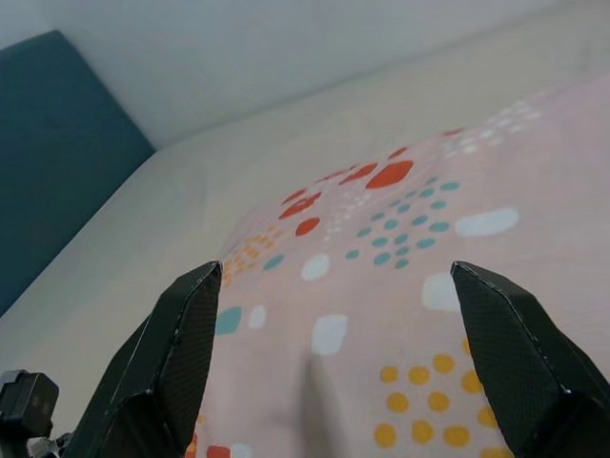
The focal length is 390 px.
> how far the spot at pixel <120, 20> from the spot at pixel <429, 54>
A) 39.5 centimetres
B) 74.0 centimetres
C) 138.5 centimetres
B
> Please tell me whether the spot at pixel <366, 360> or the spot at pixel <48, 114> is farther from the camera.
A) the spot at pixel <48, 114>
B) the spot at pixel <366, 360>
A
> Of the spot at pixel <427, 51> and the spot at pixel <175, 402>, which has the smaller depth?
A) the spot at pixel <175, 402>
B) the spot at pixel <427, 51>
A
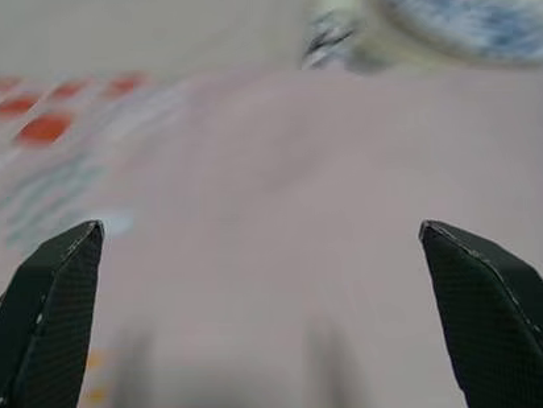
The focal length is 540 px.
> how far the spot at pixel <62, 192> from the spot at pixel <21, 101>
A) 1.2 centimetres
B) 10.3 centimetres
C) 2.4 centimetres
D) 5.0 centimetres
B
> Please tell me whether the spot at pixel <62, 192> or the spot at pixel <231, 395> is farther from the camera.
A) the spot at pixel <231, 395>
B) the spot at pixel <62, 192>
B
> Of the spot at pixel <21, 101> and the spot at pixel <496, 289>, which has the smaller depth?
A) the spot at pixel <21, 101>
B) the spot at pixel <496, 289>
B
